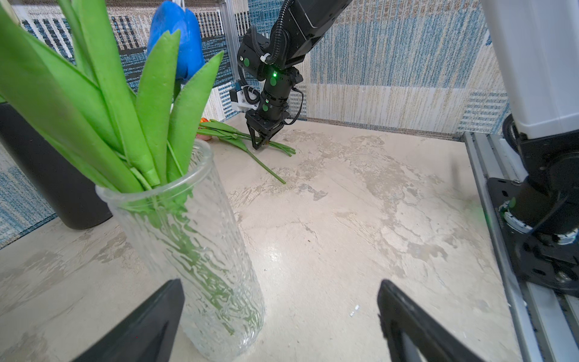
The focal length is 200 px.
- To line the hand up with the leaf at <157, 78>, how far left or right, and how far up or down?
A: left: 6.4 centimetres and down: 8.2 centimetres B: left: 6.4 centimetres and up: 8.2 centimetres C: right: 6.4 centimetres and up: 8.2 centimetres D: right: 6.4 centimetres and down: 8.2 centimetres
- B
- How far away from the fingertips is the black vase at <61, 184>?
A: 99.1 centimetres B: 65.0 centimetres C: 42.6 centimetres
- C
- How far is the leaf at <157, 78> from where the picture was taken?
A: 11.0 centimetres B: 19.0 centimetres
- A
